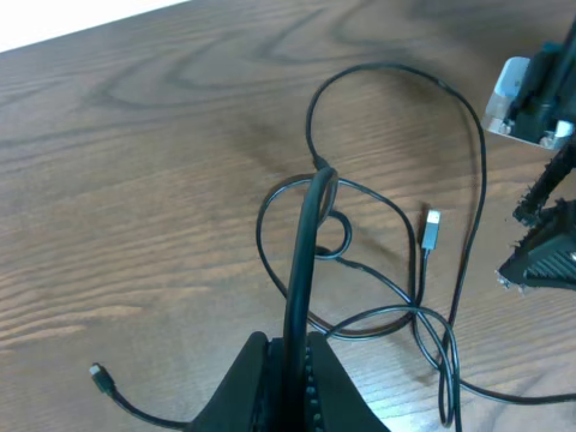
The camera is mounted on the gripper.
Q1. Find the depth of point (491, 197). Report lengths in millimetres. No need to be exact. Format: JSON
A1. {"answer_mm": 424}

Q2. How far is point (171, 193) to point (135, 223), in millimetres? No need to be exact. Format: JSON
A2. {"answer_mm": 50}

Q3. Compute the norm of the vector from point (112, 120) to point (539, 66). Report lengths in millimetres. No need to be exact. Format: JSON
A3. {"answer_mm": 419}

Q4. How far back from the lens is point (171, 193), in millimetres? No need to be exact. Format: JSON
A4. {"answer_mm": 427}

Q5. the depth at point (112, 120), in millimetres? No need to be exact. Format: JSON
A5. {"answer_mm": 449}

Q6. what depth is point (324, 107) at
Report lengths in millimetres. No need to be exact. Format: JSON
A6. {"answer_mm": 450}

